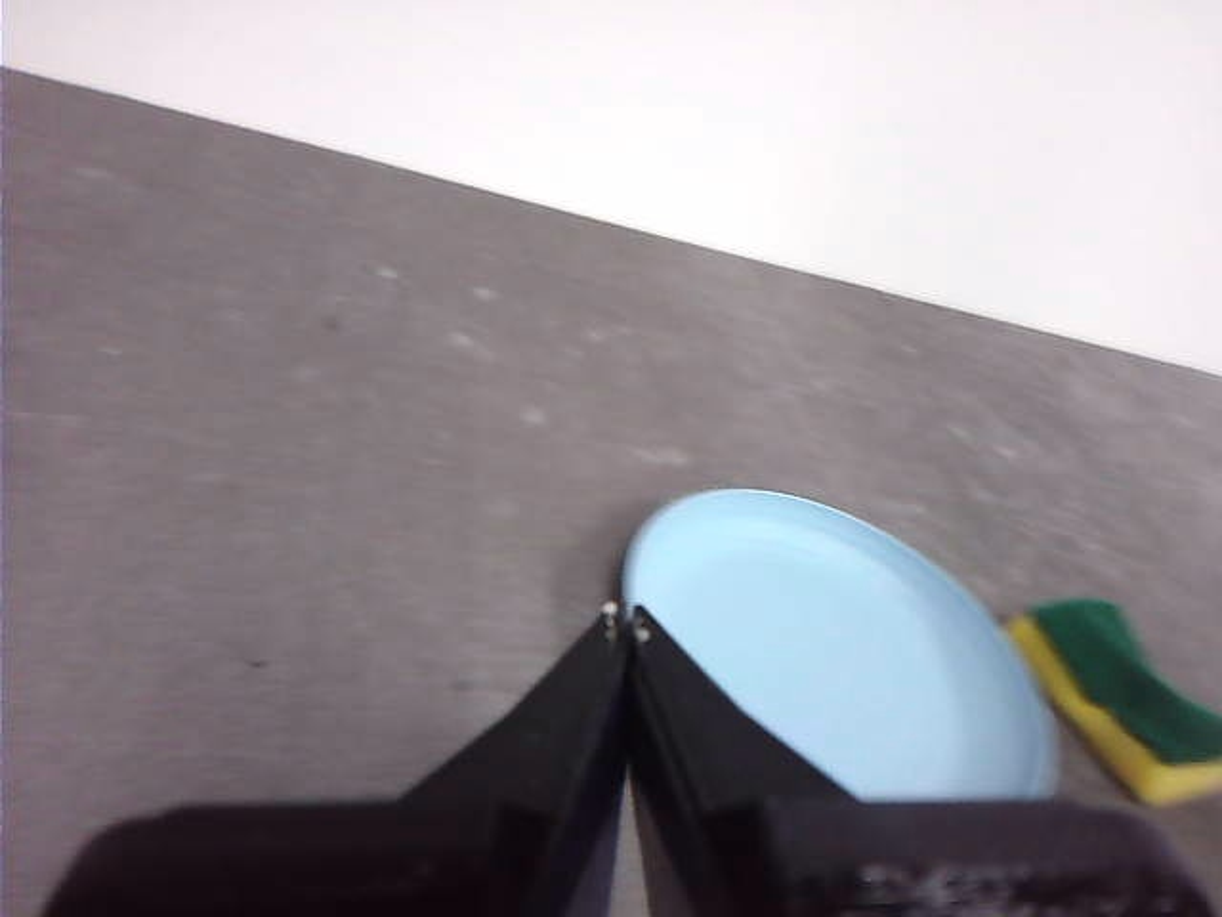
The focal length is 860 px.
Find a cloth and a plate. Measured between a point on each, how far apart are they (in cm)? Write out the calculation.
Cloth: at (1125, 694), depth ≈ 43.0 cm
Plate: at (837, 658), depth ≈ 40.9 cm
Difference in the image plane ≈ 14.8 cm
Depth difference = 43.0 - 40.9 = 2.1 cm
Straight-line distance = √(difference in the image plane² + depth difference²) = √(14.8² + 2.1²) = 14.9 cm
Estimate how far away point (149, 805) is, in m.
0.260
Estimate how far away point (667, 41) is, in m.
0.709
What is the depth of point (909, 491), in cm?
57.3
